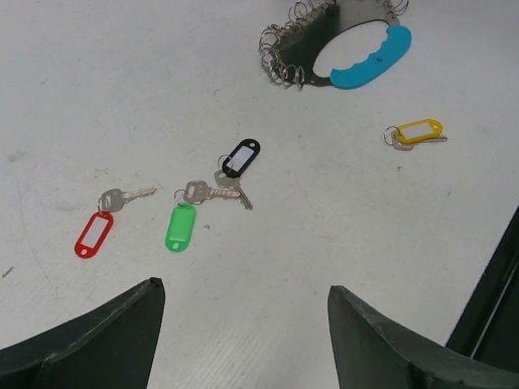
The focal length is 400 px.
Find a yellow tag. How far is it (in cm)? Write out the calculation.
Pixel: (412, 133)
Opposite edges: (396, 137), (442, 125)
Span in the image = sqrt((442 - 396)^2 + (137 - 125)^2) = 48 px
True span: about 4.9 cm
Depth = focal length * true span / span in the image = 400 * 4.9 / 48 = 40.8 cm
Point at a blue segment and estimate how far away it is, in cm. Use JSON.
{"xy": [394, 47], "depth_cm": 43.4}
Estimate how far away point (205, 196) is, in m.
0.37
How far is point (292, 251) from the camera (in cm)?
34.9
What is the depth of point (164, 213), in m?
0.37
